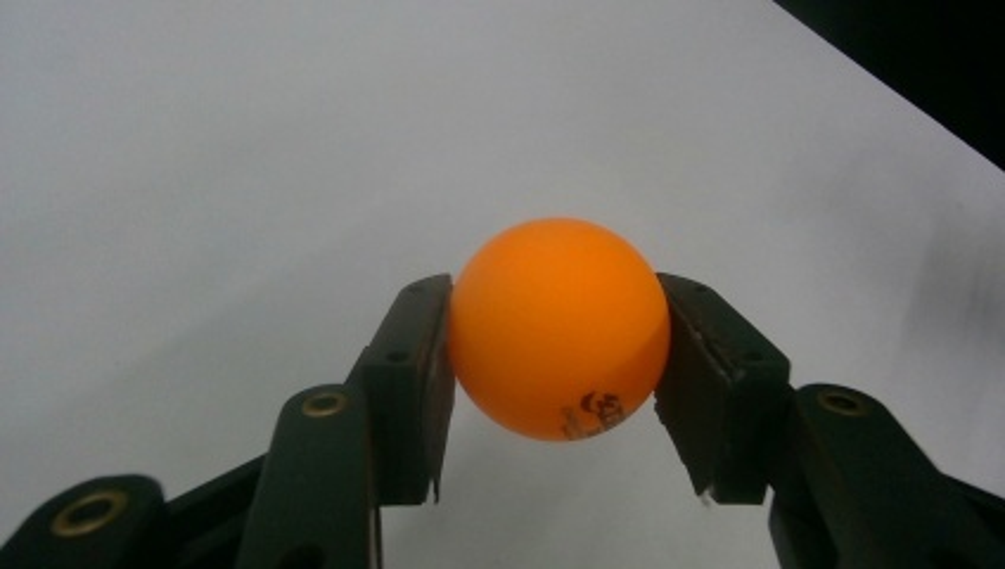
Input: How wide is the orange ball, so I know how far to open the claw? A rough figure will do. Don't use digits.
Output: Thirty-four millimetres.
Input: Camera distance of the orange ball? A rough figure will do. Don't use digits.
Output: Sixty-eight millimetres.
